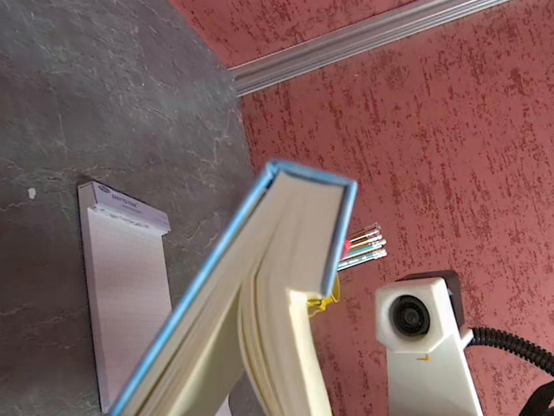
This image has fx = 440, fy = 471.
The z-distance from the camera to the spot at 482,254 is 681 millimetres.
The z-distance from the camera to the spot at 536,226 is 663 millimetres.
The z-distance from the camera to the spot at 36,181 is 306 millimetres.
